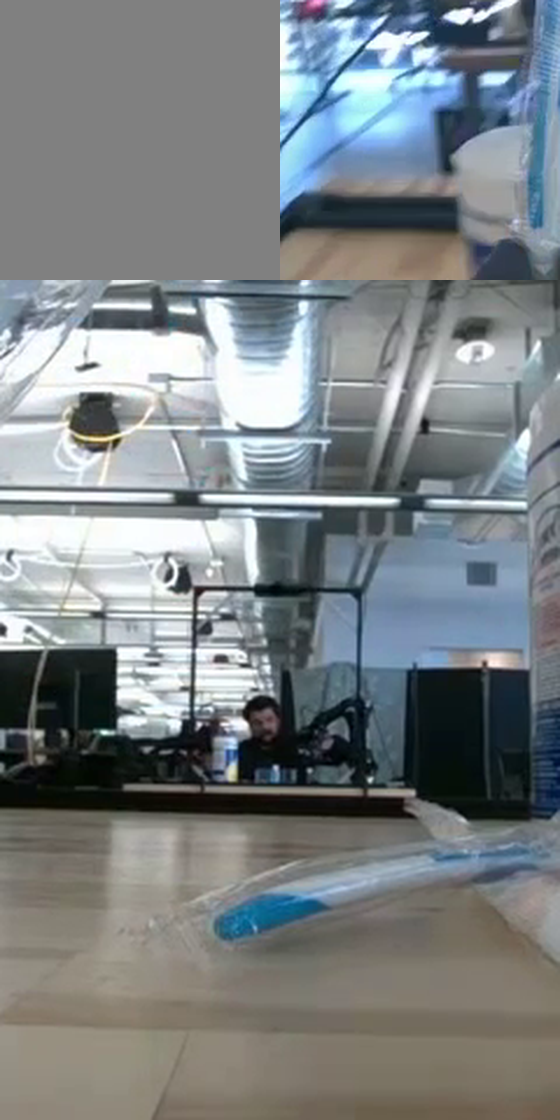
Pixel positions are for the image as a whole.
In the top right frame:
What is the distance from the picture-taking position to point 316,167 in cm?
367.3

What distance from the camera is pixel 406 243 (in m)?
0.734

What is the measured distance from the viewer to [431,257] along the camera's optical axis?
2.277ft

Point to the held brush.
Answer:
(541, 165)

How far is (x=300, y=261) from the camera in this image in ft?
2.411

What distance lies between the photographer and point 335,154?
3849 millimetres

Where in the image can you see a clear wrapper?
(548, 94)

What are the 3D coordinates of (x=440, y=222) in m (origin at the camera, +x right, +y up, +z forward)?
(0.029, -0.109, 0.758)

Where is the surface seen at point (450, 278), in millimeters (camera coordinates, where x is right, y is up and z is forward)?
(36, -155, 639)

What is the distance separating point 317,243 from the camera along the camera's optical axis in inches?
30.36

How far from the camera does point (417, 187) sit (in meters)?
0.883

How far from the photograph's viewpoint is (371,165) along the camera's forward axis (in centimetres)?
359.0
